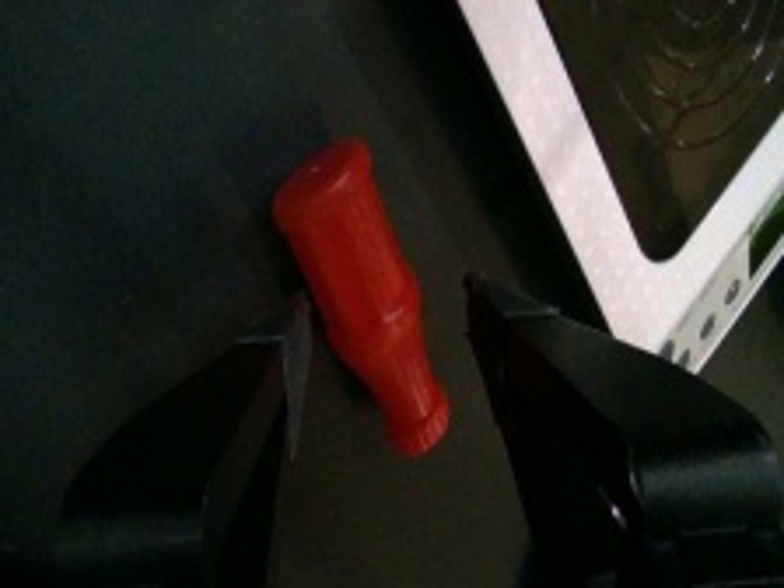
the ketchup at [369, 295] physical width ... 26 mm
Distance (the ketchup at [369, 295], the white scale at [649, 22]) ... 99 mm
the white scale at [649, 22] depth ... 156 mm
camera range to the ketchup at [369, 295] ... 142 mm
